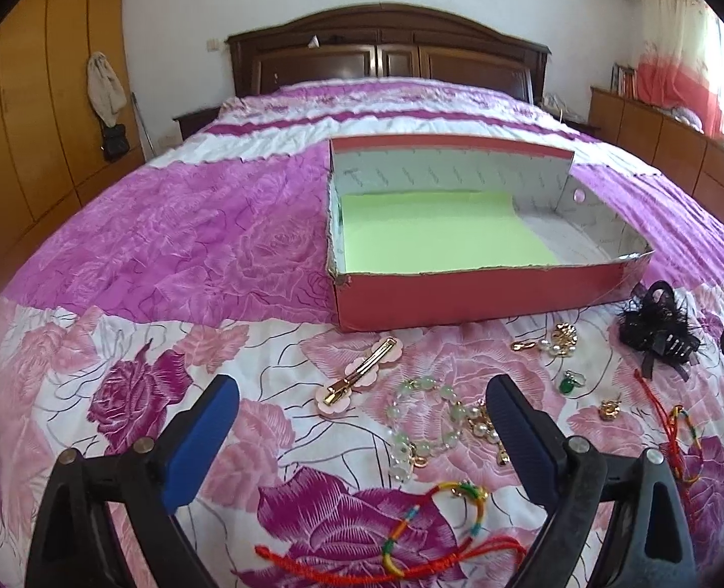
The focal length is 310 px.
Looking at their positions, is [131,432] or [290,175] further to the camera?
[290,175]

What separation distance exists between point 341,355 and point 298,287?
0.071 m

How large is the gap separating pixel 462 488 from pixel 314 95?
151.2 centimetres

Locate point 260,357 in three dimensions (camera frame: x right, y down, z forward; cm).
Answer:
(-6.2, 3.9, 17.9)

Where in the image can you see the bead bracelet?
(421, 427)

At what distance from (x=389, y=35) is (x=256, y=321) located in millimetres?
1960

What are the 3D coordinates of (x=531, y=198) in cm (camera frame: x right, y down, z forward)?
(19.6, -11.1, 31.0)

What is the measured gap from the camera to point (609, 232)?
24.0 cm

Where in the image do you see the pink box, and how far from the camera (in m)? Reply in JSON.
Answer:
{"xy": [466, 302], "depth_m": 0.187}

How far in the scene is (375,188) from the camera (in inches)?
11.89

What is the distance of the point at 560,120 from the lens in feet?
4.396

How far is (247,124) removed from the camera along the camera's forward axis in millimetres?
816

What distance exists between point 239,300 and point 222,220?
124mm

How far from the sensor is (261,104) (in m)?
1.111

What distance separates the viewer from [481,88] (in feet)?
4.801

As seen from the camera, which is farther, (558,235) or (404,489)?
(558,235)

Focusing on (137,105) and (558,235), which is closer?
(558,235)

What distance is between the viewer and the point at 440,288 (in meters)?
0.177

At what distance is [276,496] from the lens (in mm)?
115
